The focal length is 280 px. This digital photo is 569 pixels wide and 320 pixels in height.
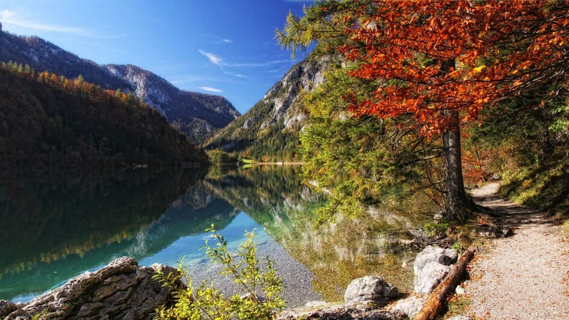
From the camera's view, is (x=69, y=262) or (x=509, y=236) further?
(x=69, y=262)

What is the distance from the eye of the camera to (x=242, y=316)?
3277mm

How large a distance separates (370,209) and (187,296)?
56.8 ft

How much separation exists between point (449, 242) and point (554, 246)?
8.36ft

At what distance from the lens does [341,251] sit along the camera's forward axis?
1227cm

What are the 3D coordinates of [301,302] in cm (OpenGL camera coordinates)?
(49, -426, -847)

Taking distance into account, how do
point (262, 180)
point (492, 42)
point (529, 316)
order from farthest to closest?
point (262, 180) → point (529, 316) → point (492, 42)

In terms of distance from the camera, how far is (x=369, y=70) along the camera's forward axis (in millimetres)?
3930

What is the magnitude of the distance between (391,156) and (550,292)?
5046 millimetres

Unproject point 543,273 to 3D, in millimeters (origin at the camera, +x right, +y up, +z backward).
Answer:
(5370, -2351, -5871)

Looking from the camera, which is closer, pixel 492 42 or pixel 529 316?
pixel 492 42

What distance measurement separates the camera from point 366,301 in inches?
257

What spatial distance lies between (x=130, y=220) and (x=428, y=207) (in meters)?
21.7

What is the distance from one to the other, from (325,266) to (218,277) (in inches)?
167

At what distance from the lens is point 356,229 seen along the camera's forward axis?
15.3 meters

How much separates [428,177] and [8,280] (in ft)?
56.6

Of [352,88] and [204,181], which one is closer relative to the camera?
[352,88]

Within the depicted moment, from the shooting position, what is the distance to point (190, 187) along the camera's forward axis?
48.2 meters

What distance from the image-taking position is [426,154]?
10117 millimetres

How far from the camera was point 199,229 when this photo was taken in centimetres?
2075

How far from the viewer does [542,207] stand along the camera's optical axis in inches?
423

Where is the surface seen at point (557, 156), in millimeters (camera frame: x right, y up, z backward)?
(12327, 176, -12766)

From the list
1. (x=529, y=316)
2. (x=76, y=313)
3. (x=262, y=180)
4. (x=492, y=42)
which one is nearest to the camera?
(x=492, y=42)
